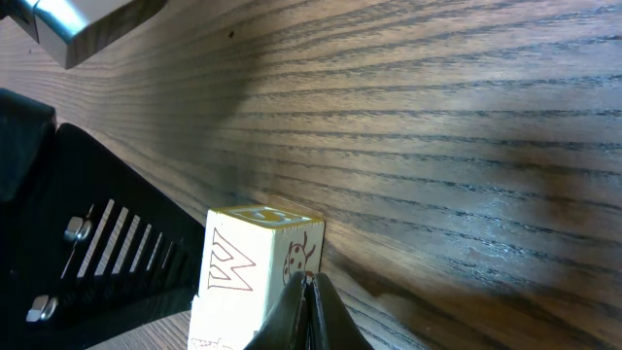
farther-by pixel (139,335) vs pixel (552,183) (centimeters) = 11.0
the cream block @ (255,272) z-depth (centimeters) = 9.0
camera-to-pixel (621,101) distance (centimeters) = 6.8
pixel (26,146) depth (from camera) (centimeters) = 6.1
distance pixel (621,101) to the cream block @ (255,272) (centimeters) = 9.7
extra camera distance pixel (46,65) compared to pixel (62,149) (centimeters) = 23.9
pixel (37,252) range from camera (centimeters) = 7.5
